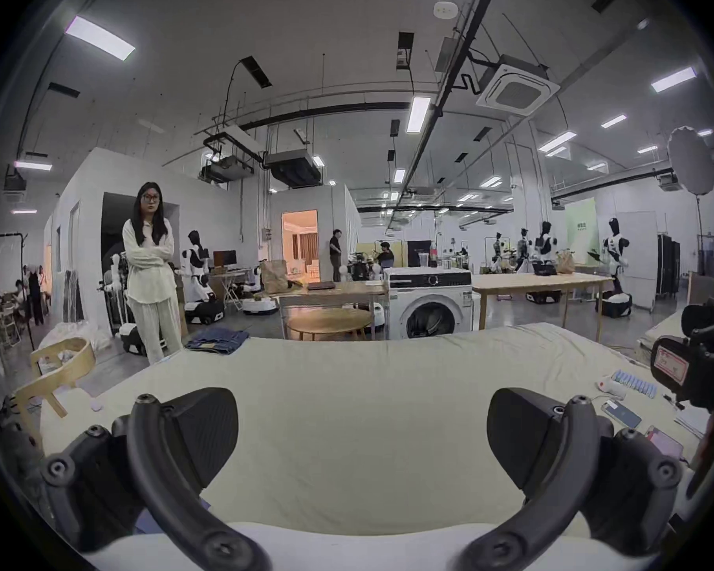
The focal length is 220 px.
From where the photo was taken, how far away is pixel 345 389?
0.640 m

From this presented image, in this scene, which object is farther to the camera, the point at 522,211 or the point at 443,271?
the point at 522,211

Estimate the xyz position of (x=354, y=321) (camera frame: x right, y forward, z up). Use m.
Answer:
(-0.025, 1.835, -0.294)

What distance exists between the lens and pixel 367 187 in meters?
8.332

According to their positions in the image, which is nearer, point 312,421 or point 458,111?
point 312,421

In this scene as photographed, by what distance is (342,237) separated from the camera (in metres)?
6.293

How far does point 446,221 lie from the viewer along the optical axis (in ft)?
24.370

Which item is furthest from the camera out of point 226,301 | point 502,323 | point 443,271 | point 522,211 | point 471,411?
point 522,211

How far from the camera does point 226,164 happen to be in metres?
4.318

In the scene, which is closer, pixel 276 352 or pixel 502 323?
pixel 276 352

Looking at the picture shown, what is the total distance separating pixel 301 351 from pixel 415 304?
2.685ft

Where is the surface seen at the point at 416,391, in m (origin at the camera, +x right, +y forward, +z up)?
(0.177, 0.604, -0.315)

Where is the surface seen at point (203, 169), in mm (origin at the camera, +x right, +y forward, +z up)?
(-3970, 4386, 2954)

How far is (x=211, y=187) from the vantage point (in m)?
4.648

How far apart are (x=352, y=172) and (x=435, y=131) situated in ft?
11.808

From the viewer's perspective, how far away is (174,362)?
70.1 centimetres

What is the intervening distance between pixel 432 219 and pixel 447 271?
7.003 meters

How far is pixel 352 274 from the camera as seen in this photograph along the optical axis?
2.871 meters

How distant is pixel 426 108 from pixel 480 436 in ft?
13.799

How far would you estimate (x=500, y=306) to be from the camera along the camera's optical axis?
356.1cm

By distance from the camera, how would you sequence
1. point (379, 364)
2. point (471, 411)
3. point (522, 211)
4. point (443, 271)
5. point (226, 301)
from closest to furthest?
point (471, 411) → point (379, 364) → point (443, 271) → point (226, 301) → point (522, 211)

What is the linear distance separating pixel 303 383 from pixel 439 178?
941.3 centimetres

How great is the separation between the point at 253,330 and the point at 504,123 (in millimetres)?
8646
